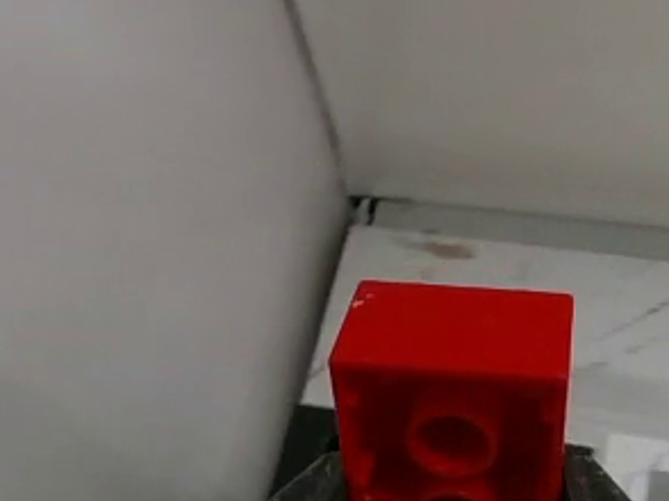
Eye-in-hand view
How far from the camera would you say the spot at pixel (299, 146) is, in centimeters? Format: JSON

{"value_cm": 46.7}

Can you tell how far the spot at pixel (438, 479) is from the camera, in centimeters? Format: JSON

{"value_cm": 12.6}

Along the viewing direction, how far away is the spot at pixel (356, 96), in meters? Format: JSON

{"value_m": 0.474}

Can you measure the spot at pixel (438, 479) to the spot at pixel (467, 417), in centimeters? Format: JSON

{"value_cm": 1.4}

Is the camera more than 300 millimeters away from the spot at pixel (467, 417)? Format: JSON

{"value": false}

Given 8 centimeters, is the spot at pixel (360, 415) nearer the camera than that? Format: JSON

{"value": false}

